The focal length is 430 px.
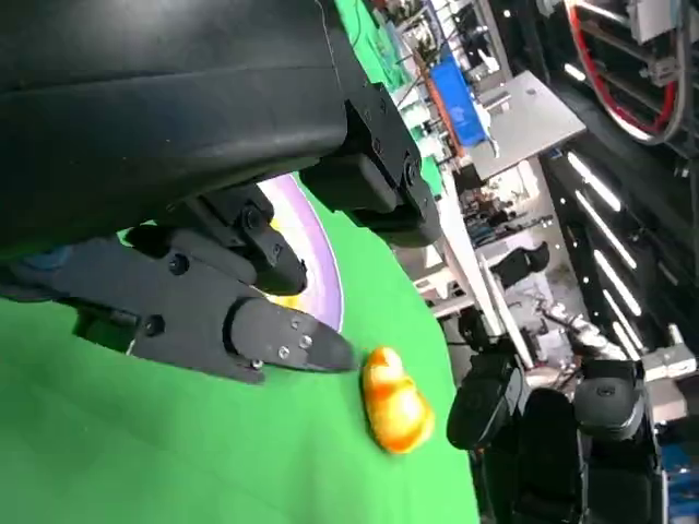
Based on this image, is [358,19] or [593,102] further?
[593,102]

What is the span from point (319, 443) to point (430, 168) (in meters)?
0.962

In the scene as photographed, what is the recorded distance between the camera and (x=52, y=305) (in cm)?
18.2

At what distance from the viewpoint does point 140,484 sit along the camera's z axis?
0.602 ft

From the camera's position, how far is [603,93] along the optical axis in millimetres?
4840

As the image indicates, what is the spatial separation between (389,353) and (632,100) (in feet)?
18.300

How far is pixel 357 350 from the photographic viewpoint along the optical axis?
446mm

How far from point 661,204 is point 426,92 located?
438.2cm

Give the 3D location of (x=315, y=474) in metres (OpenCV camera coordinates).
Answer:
(-0.028, 0.147, 0.298)

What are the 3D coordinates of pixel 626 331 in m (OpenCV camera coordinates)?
(3.441, 0.864, 5.415)

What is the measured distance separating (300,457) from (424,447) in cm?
25.5

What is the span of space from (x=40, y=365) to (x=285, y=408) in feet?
0.534

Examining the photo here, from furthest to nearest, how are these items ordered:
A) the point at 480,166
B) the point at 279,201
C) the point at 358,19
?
the point at 480,166 > the point at 358,19 > the point at 279,201

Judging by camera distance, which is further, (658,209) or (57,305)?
(658,209)

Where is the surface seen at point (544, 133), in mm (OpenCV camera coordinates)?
(612, -423, 1386)

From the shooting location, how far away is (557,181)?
5256 millimetres

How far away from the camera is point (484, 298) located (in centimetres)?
158.5

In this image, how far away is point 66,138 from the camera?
2.04 inches

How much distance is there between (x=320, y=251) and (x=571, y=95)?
6.124 m

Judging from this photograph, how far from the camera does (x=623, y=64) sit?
4579 millimetres

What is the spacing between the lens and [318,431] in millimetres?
323

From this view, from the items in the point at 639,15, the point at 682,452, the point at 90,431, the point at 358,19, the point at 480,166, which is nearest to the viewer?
the point at 90,431

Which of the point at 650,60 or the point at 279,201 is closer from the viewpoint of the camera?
the point at 279,201
